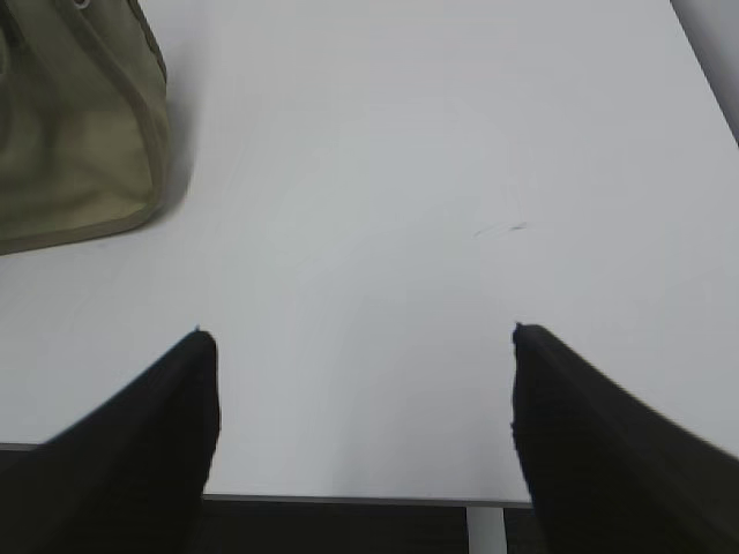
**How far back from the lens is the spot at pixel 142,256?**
39.1 centimeters, roughly.

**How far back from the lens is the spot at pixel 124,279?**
38.1 centimeters, roughly.

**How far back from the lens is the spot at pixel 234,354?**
34.7 centimeters, roughly.

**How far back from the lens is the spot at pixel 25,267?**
39.1 centimeters, roughly.

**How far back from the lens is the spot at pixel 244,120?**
45.7 centimeters, roughly.

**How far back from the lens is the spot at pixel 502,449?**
30.7 centimeters, roughly.

